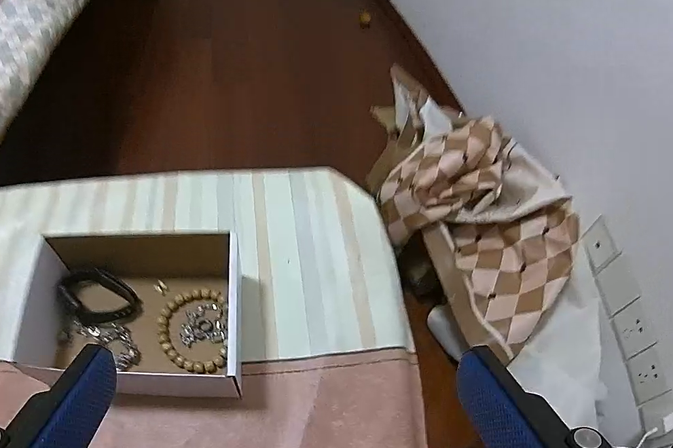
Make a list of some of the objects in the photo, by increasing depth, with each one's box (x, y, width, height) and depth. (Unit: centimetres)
black wristband: [58, 267, 84, 59], 35.6 cm
wooden bead bracelet: [158, 288, 70, 86], 36.1 cm
white cardboard box: [10, 231, 232, 167], 36.3 cm
brown checkered cloth: [379, 117, 200, 243], 68.4 cm

